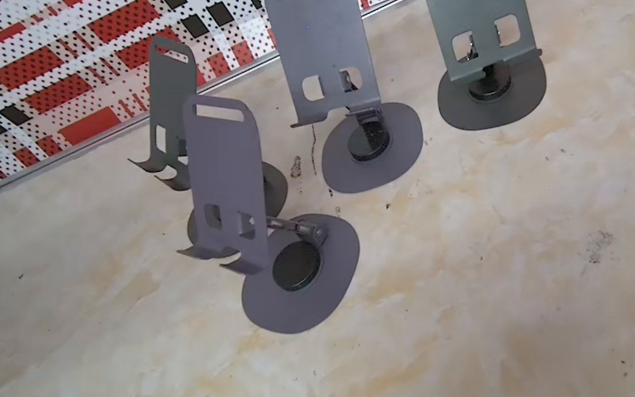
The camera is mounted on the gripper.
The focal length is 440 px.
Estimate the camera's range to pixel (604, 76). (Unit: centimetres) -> 27.4 cm.
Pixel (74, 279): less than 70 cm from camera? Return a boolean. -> True
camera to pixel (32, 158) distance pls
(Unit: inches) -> 25.0 in.
